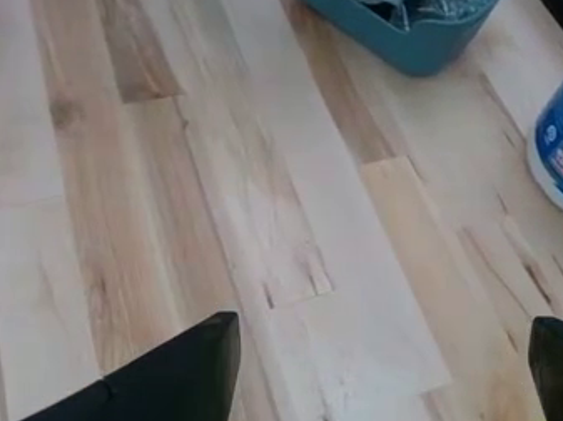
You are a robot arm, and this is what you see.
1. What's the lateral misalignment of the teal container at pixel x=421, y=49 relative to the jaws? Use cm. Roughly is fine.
Right: 5 cm.
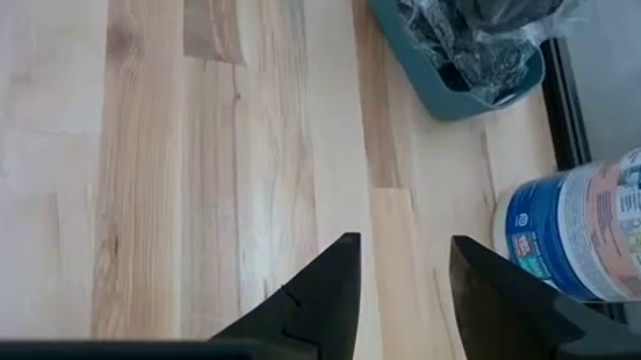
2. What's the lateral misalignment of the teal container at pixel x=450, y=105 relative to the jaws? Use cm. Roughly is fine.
Right: 6 cm.
